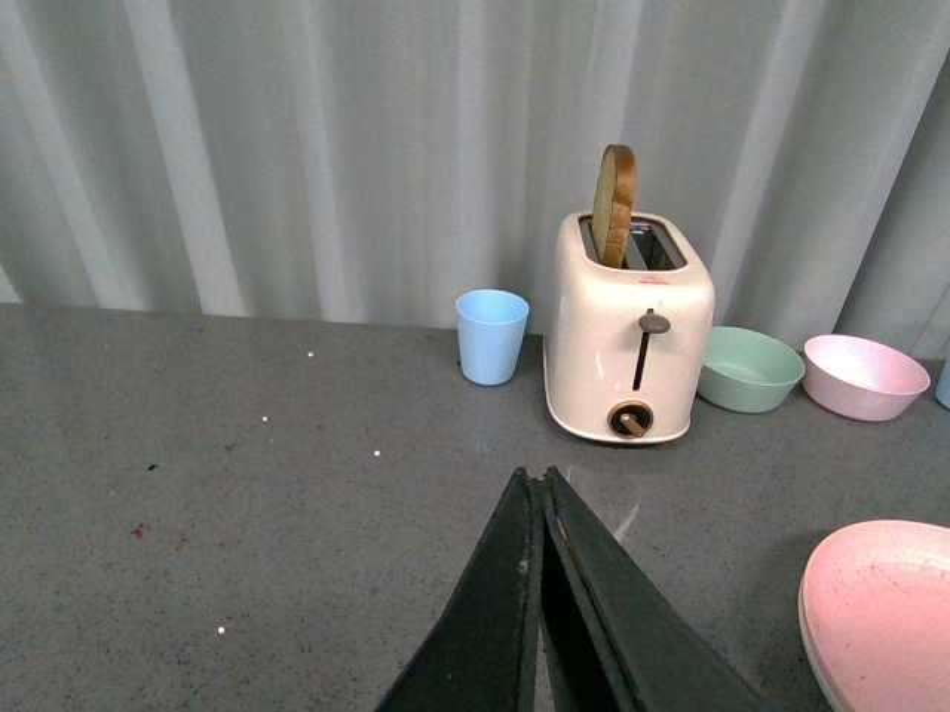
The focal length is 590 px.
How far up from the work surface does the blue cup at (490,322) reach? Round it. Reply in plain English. Its top is 8 cm up.
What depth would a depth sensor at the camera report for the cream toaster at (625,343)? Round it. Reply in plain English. It's about 50 cm away.
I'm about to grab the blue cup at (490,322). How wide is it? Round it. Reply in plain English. 7 cm, roughly.
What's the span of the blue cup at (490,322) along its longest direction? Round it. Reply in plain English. 11 cm end to end.
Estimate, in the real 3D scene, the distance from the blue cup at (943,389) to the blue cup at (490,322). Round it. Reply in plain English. About 51 cm apart.
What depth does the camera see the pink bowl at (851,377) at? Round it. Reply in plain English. Roughly 69 cm from the viewpoint.
